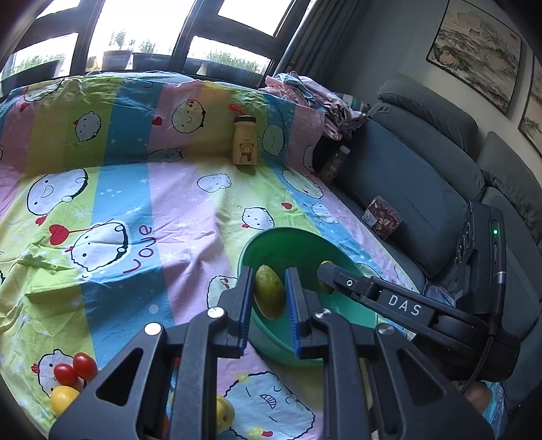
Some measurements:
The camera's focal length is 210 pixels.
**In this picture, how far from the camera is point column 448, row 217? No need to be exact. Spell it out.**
fifty-five centimetres

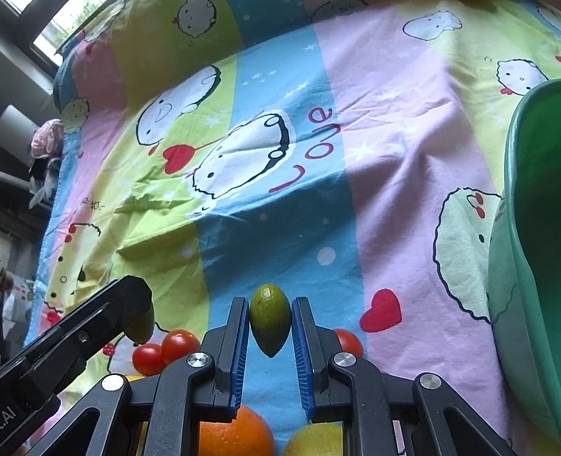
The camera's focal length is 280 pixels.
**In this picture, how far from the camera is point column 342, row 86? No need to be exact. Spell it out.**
twenty-four centimetres

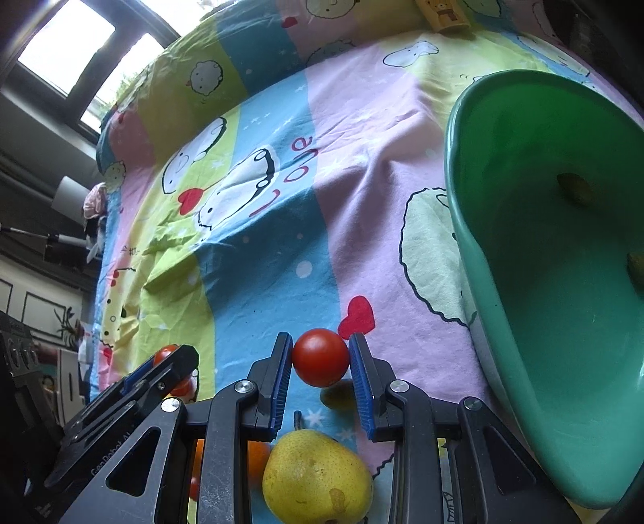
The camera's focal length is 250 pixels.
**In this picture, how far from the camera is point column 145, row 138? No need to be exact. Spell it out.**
thirty-eight centimetres

